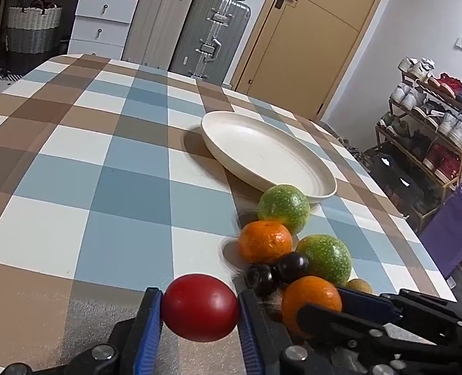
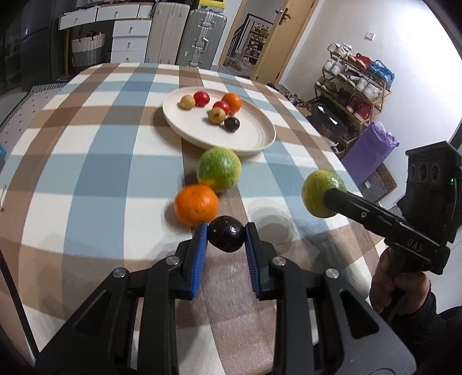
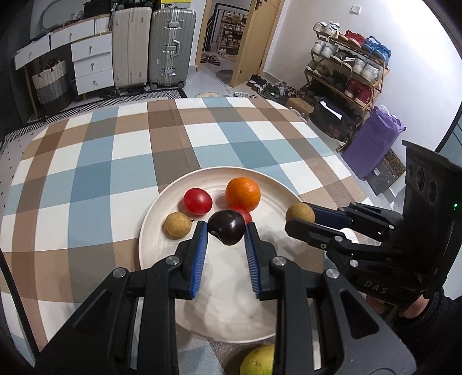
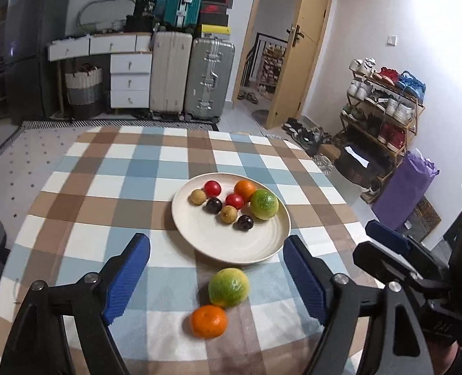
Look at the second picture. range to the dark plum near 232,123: 0.32 m
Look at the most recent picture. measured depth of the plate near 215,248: 0.33 m
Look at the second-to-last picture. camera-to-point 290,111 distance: 0.53 m
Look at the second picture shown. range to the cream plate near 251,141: 0.33 m
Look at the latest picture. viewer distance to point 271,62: 3.29 m
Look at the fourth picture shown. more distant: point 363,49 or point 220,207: point 363,49
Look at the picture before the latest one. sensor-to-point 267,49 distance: 2.00 m
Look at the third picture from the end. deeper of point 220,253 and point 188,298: point 220,253
